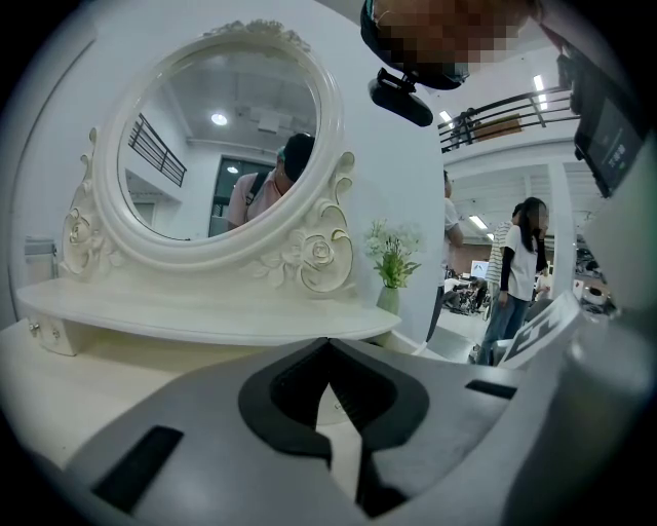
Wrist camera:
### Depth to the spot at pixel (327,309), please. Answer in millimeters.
Approximately 264 mm.

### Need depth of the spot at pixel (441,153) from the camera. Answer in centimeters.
Approximately 60.8 cm.

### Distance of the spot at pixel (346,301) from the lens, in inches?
Approximately 12.6 in.

